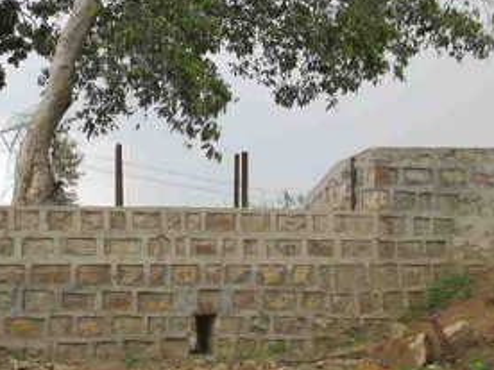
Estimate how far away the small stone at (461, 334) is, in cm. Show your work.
Edge pixels: (454, 322), (465, 349)
True size ≈ 26.4 cm
Apparent size = √((465 - 454)² + (349 - 322)²) = 29 px
Focal length ≈ 790 px
Depth = focal length · true size / apparent size = 790 · 26.4 / 29 = 719.2 cm
